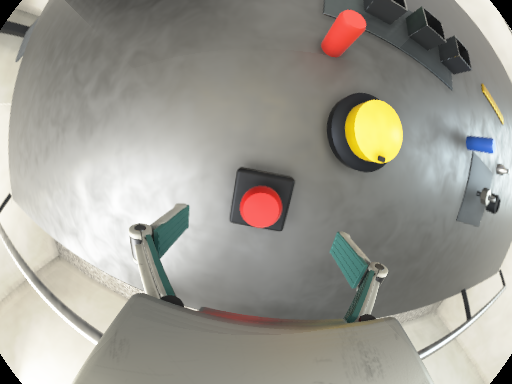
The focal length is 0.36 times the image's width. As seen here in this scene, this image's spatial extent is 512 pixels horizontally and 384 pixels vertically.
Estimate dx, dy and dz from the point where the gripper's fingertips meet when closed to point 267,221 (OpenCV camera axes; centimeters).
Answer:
(0.6, -0.4, 3.5)

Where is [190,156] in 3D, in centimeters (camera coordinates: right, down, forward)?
(-9.1, -4.9, 23.9)

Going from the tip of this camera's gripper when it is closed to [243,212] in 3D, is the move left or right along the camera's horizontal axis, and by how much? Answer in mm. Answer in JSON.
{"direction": "left", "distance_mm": 21}

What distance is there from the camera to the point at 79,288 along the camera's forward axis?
3.889ft

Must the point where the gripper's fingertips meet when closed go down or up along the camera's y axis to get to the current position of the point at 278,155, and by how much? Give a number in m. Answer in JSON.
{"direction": "up", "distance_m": 0.085}

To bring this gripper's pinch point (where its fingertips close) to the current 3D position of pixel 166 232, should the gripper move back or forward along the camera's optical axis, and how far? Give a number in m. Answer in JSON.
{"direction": "back", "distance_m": 0.047}

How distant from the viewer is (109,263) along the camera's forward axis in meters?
0.302

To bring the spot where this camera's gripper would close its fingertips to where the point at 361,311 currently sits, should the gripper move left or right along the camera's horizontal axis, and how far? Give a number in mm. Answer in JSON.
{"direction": "right", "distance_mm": 46}

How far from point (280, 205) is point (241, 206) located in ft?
0.143

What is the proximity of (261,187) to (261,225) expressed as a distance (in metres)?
0.043

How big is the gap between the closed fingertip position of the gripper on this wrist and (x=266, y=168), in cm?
9.9

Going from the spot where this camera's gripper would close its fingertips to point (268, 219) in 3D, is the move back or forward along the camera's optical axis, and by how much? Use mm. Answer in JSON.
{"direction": "forward", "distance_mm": 34}

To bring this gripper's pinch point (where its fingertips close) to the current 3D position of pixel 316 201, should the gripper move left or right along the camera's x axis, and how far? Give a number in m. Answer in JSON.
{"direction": "right", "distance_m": 0.079}

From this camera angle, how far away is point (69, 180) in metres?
0.255

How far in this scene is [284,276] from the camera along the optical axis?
11.20 inches

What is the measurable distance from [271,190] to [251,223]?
0.143 feet

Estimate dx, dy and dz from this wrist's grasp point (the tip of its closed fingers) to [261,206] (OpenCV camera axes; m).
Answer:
(-0.001, -0.021, 0.030)

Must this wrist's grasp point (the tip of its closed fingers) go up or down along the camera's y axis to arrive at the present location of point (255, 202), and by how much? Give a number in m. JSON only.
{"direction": "up", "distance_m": 0.025}

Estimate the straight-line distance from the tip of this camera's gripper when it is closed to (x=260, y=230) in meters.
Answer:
0.097

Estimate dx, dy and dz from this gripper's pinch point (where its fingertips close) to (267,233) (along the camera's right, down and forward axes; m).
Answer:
(0.010, 0.024, 0.096)
